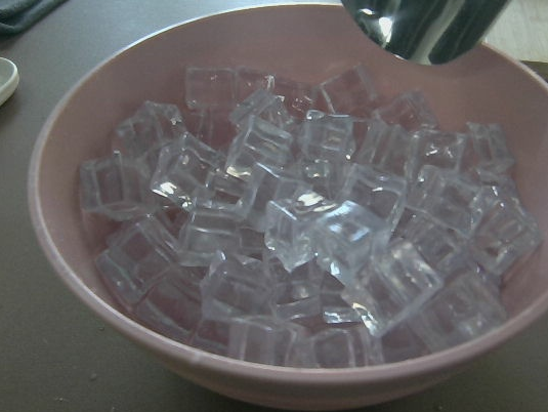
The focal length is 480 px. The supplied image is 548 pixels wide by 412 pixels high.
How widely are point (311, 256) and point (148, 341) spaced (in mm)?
70

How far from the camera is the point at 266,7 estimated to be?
0.803ft

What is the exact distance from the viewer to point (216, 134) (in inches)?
9.28

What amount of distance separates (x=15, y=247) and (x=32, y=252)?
0.011 meters

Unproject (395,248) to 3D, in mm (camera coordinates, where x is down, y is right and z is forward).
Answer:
(16, 45, 173)

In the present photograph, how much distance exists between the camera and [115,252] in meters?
0.178

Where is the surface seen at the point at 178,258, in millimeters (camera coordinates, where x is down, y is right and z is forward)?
(20, -35, 179)

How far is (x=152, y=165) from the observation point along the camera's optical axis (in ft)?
0.684

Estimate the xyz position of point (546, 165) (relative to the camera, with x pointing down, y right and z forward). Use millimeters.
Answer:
(-17, 113, 193)

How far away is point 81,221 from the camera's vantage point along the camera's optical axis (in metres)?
0.184

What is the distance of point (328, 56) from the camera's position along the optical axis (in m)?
0.259

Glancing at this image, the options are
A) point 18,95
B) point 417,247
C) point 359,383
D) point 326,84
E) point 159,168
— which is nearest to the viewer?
point 359,383

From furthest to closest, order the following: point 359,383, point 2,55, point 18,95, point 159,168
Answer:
point 2,55 → point 18,95 → point 159,168 → point 359,383

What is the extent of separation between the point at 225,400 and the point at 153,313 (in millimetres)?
62

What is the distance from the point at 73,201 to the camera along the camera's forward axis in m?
0.184

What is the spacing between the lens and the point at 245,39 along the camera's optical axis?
24.7 cm

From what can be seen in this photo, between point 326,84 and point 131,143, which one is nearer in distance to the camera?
point 131,143

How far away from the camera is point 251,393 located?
133mm

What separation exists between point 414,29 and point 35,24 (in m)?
0.388

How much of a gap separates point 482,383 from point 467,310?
0.070 metres

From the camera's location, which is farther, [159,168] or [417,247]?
[159,168]

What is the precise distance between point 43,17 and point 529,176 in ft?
1.470

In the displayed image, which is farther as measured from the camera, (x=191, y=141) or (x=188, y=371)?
(x=191, y=141)
